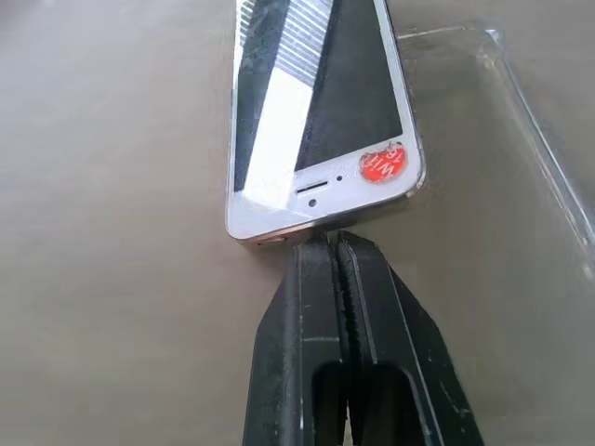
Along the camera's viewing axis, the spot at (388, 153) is 96 mm out.
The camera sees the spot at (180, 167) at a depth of 120 mm.
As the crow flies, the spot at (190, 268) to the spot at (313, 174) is 45 mm.
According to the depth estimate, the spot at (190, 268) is 107 mm from the camera.
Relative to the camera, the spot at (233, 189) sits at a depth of 117 mm.
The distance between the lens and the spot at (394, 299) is 65 mm.
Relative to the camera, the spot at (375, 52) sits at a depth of 110 mm.
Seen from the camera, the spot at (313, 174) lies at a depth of 103 mm.
